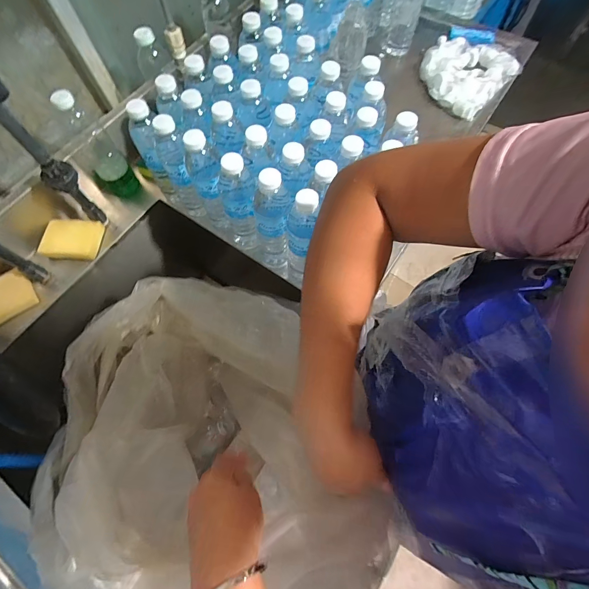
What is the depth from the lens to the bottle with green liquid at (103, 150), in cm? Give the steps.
Opposite edges: (62, 89), (128, 199)
True span parallel to the image plane: about 24.3 cm
Span in the image = sqrt((128 - 62)^2 + (199 - 89)^2) = 128 px
Focal length: about 330 px
Depth = focal length * true span / span in the image = 330 * 24.3 / 128 = 62.6 cm
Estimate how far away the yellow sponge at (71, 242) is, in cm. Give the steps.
Opposite edges: (41, 238), (102, 241)
True span parallel to the image plane: about 11.8 cm
Span in the image = sqrt((102 - 41)^2 + (241 - 238)^2) = 61 px
Depth = focal length * true span / span in the image = 330 * 11.8 / 61 = 63.8 cm
